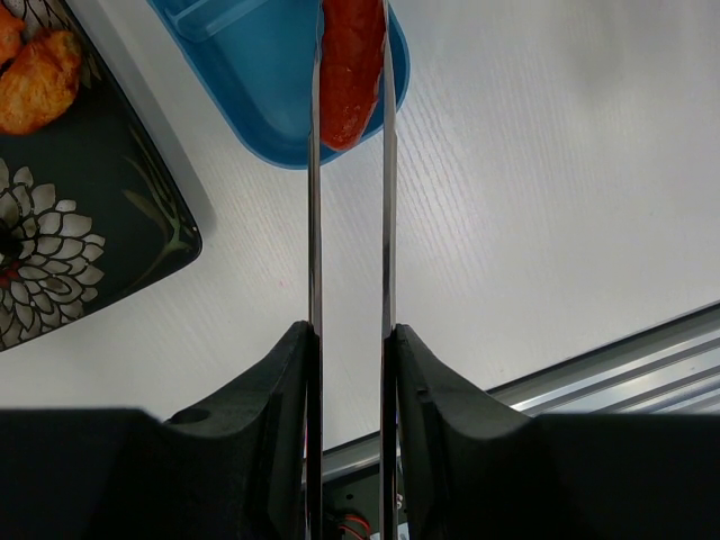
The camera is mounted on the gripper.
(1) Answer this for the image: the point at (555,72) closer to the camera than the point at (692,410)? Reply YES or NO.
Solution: YES
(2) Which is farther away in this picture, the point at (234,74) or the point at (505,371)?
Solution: the point at (505,371)
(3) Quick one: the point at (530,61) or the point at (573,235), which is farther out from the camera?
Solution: the point at (573,235)
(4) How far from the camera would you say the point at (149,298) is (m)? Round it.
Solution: 0.31 m
